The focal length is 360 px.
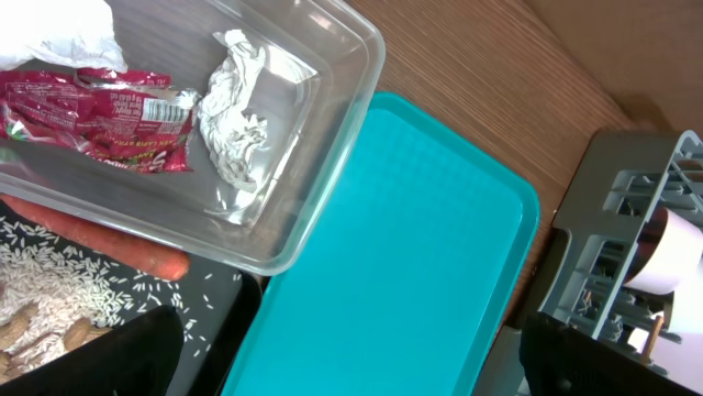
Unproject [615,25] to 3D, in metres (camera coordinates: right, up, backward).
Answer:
(0.306, 0.201, -0.410)

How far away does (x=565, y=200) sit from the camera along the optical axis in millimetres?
501

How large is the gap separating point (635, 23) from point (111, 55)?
516 millimetres

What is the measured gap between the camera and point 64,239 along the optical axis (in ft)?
0.87

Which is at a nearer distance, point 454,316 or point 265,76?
point 265,76

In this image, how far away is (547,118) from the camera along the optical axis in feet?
1.56

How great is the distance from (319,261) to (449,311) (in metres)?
0.19

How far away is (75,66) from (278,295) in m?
0.24

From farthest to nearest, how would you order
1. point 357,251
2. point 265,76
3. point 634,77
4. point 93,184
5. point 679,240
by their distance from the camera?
point 634,77, point 679,240, point 357,251, point 265,76, point 93,184

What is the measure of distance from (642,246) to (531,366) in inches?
18.49

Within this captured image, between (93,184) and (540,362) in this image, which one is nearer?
(540,362)

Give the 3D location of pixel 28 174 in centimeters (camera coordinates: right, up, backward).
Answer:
(-22.6, 1.7, -24.5)

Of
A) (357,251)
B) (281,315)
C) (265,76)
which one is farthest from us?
(357,251)

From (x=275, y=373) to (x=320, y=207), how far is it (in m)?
0.20

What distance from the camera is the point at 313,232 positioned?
35.1cm

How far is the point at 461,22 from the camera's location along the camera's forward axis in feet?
1.31

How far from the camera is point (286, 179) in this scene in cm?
33.1

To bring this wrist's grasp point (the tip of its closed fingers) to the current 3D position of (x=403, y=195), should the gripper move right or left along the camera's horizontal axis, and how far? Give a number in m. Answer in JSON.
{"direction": "right", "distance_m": 0.057}

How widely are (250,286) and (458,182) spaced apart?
0.840 ft

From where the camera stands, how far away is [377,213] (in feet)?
1.24

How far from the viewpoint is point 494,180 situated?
441 mm

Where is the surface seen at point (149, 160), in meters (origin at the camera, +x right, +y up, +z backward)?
(-0.135, 0.026, -0.237)

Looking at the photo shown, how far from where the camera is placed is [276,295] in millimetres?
342

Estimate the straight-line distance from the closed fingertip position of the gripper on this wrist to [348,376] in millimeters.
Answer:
331

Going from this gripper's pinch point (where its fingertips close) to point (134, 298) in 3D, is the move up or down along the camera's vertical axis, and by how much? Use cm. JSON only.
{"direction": "down", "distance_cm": 4.8}

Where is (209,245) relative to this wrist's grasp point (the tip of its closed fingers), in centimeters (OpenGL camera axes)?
(-8.9, 0.5, -12.7)
